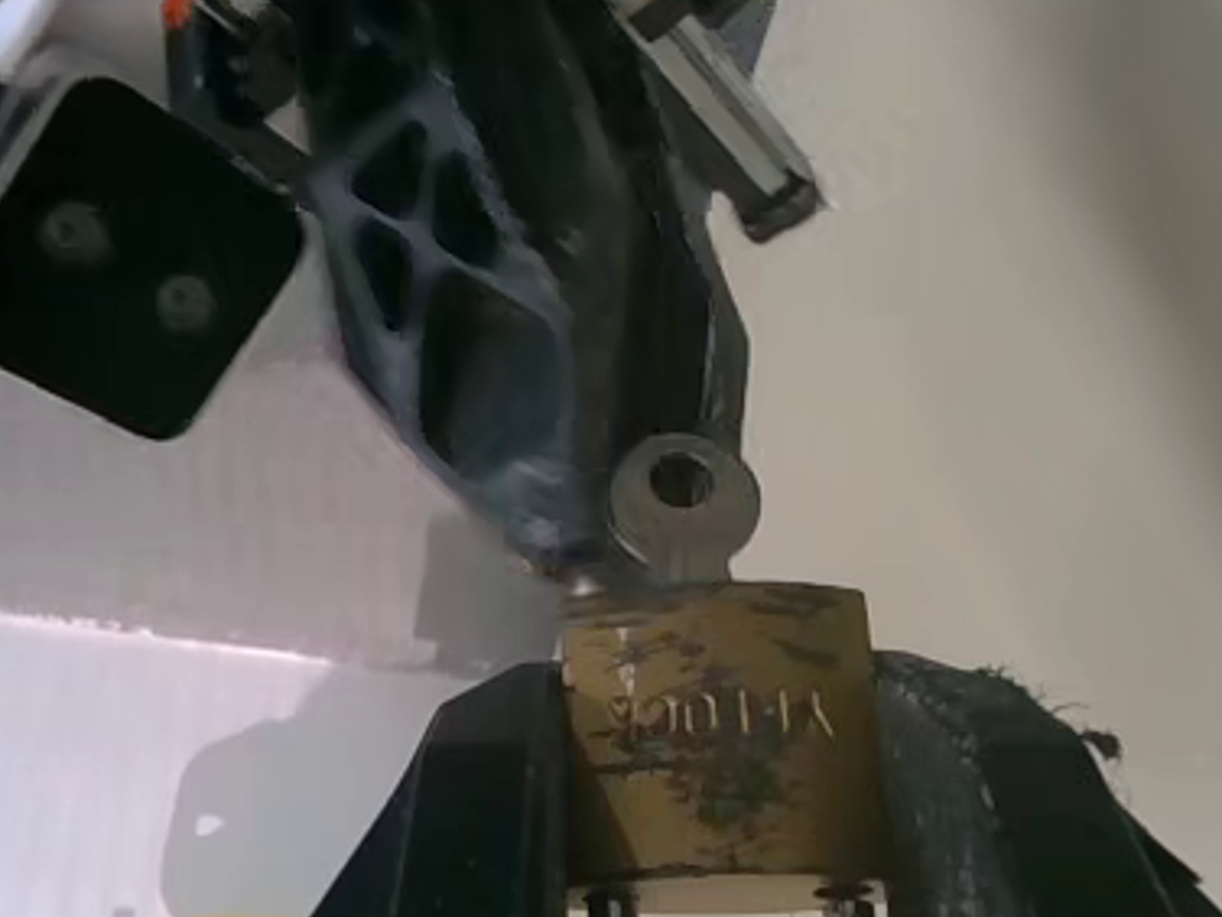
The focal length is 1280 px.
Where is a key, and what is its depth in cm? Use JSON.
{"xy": [674, 505], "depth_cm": 10.4}
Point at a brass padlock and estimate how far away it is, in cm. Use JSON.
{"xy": [723, 739], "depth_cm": 9.1}
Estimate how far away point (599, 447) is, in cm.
10.2
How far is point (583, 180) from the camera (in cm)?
10.1
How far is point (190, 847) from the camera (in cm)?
75.2
